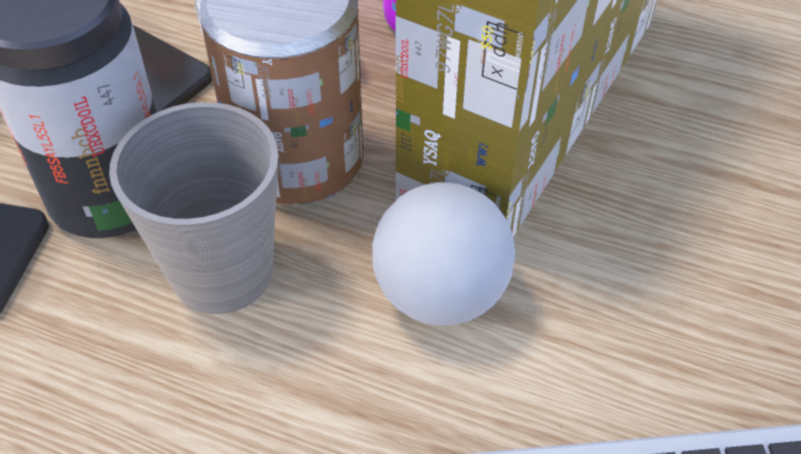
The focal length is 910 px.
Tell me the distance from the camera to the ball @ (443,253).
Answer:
394 mm
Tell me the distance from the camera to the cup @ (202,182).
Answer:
448 mm
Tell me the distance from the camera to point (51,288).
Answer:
455 mm
